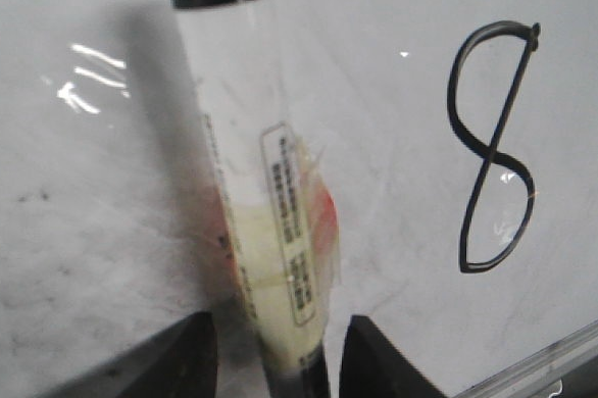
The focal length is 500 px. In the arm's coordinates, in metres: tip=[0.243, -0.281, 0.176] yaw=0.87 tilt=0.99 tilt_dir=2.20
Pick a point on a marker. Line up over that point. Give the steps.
Marker: pixel (258, 186)
Spot straight below the gripper: (277, 349)
Error right in the picture: about -0.019 m
Error up in the picture: about 0.017 m
Picture right, in the arm's axes = (cos(yaw), sin(yaw)) = (cos(0.87), sin(0.87)) = (0.645, 0.764)
Picture up, in the arm's axes = (-sin(yaw), cos(yaw)) = (-0.764, 0.645)
Move = error right * picture right + error up * picture up = -0.019 * (0.645, 0.764) + 0.017 * (-0.764, 0.645) = (-0.025, -0.004) m
New position = tip + move = (0.243, -0.281) + (-0.025, -0.004) = (0.218, -0.285) m
Distance to move = sqrt((-0.025)^2 + (-0.004)^2) = 0.025 m
Already lined up (within 0.02 m)? 0.025 >= 0.02, so no
